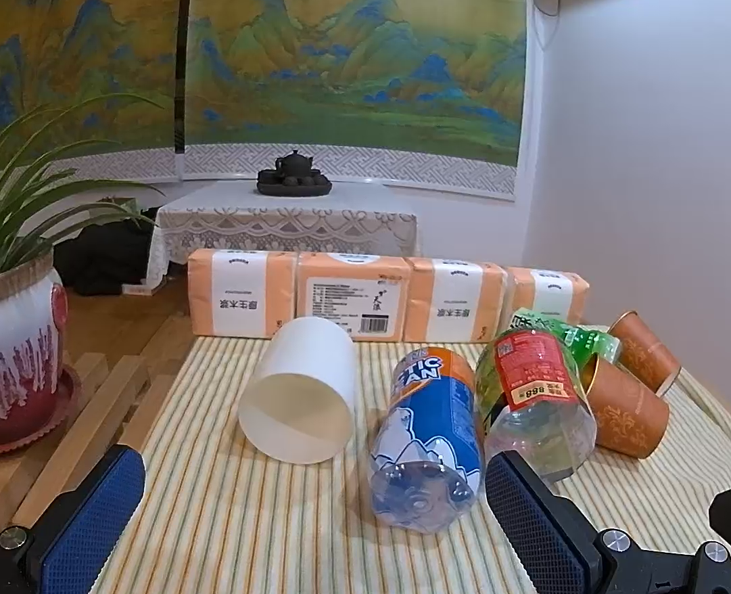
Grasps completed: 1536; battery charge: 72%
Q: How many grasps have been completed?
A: 1536 grasps have been completed.
Q: Check whether the distance from the camera to the red-labelled bottle at (534, 400) is below 0.16 m.
A: no
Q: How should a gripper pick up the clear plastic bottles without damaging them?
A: Grip them gently around the middle, because thin plastic dents easily when squeezed.
Q: What's the distance from my viewpoint to the blue-labelled bottle at (429, 440)?
A: 0.21 m
Q: Distance from camera to the white paper cup at (304, 396): does it exceed 0.44 m?
A: no
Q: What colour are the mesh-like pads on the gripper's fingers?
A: Dark blue
Q: Check if the spot at (308, 498) is closer to camera than the spot at (159, 38).
A: yes
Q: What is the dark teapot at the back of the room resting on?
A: The teapot is on a dark tray on the table with the lace-edged cloth.
